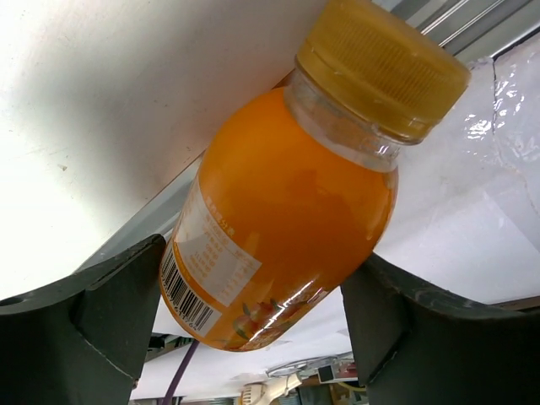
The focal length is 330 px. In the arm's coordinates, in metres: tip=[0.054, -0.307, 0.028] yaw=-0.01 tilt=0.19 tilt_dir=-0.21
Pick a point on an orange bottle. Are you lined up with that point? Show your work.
Orange bottle: pixel (278, 219)
Spot straight below the gripper: (251, 242)
Error right in the picture ≈ 0.004 m
Error up in the picture ≈ 0.059 m
Picture right, in the arm's axes = (cos(yaw), sin(yaw)) = (cos(-0.01), sin(-0.01)) = (1.000, -0.010)
Picture up, in the arm's axes = (-sin(yaw), cos(yaw)) = (0.010, 1.000)
Move = error right · picture right + error up · picture up = 0.004 · (1.000, -0.010) + 0.059 · (0.010, 1.000) = (0.005, 0.059) m
New position = tip + move = (0.054, -0.307) + (0.005, 0.059) = (0.059, -0.248) m
Length of the move = √(0.005² + 0.059²) = 0.059 m
Lined up (within 0.02 m)? 0.059 ≥ 0.02, so no
